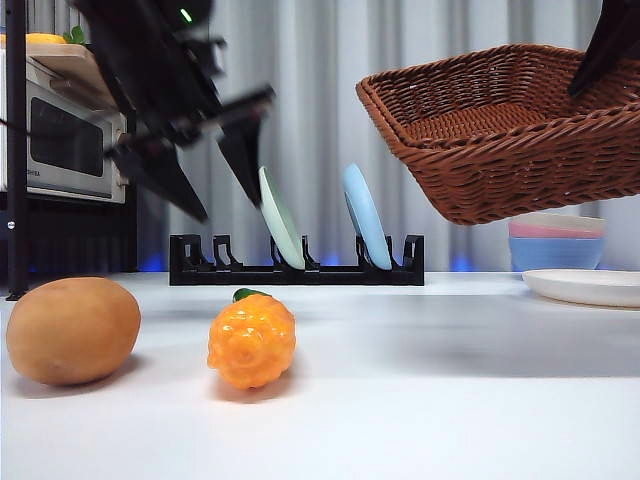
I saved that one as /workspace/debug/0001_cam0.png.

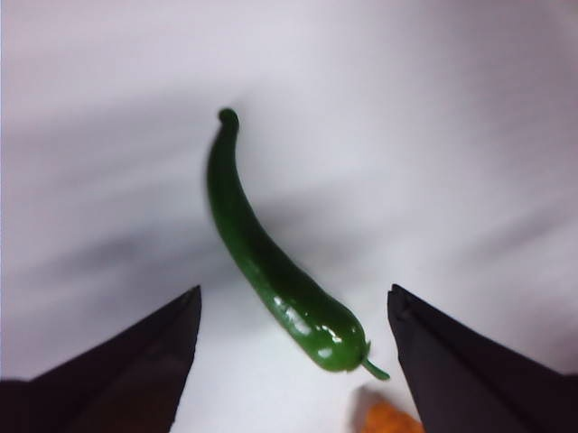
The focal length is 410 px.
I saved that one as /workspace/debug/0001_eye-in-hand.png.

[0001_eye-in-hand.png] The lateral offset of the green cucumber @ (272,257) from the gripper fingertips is 0.5 inches left.
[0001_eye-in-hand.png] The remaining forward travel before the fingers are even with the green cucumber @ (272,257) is 3.1 inches.
